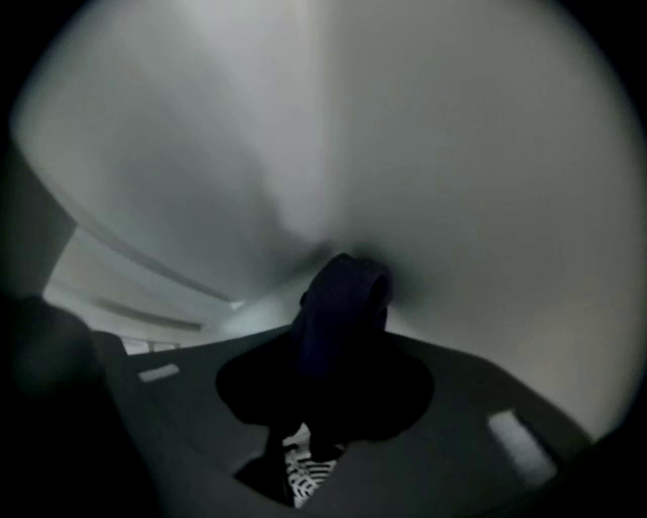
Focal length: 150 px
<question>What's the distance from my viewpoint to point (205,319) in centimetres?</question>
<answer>10.8</answer>
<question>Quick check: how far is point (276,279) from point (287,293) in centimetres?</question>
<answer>2.0</answer>
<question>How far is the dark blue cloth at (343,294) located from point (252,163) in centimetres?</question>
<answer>8.3</answer>
